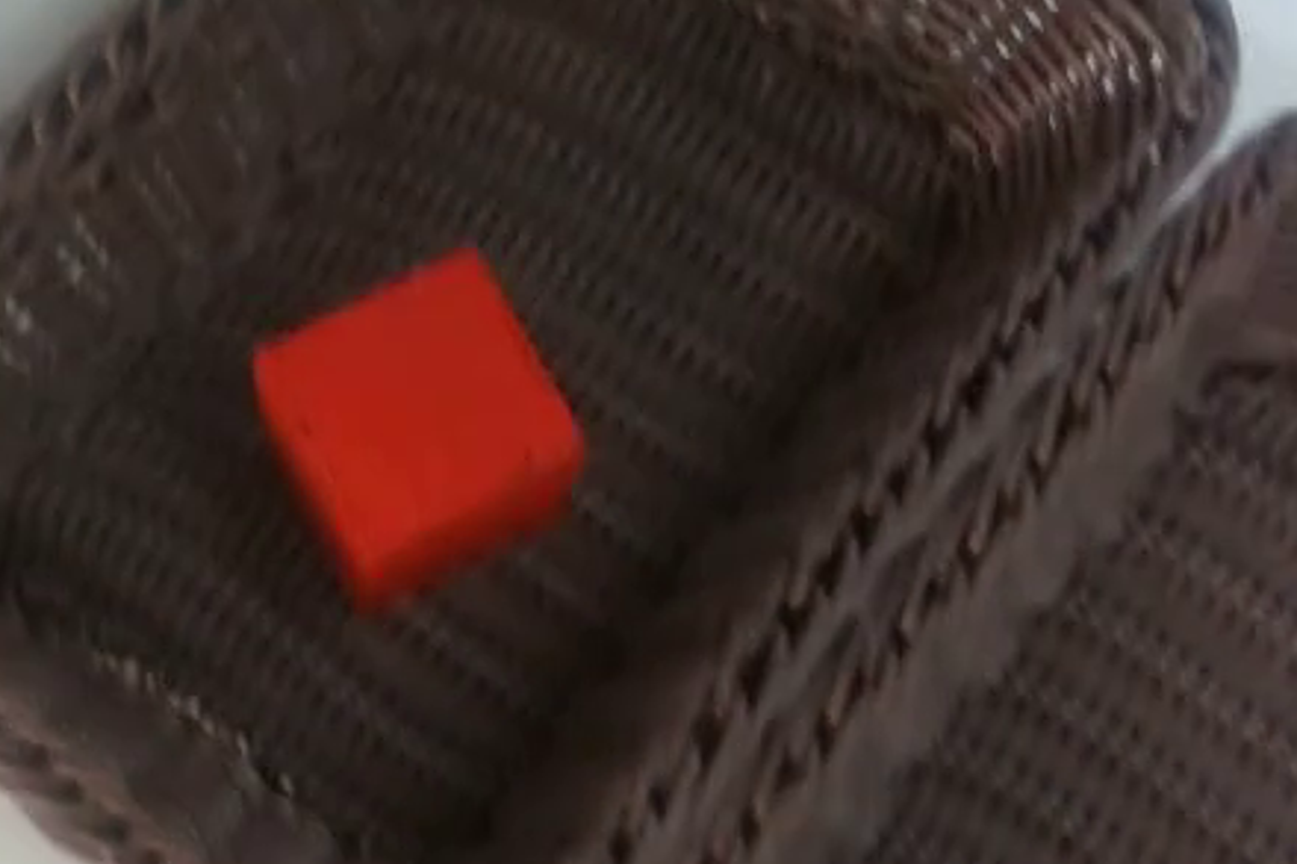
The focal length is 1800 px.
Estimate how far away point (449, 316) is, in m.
0.359
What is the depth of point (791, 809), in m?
0.339
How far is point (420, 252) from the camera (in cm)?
42.6
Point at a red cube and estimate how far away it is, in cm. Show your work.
Position in the image: (420, 420)
Edges: (360, 303), (486, 553)
Size in the image = sqrt((486 - 360)^2 + (553 - 303)^2) = 280 px
Real size ≈ 5.9 cm
Depth = focal length * real size / size in the image = 1800 * 5.9 / 280 = 37.9 cm
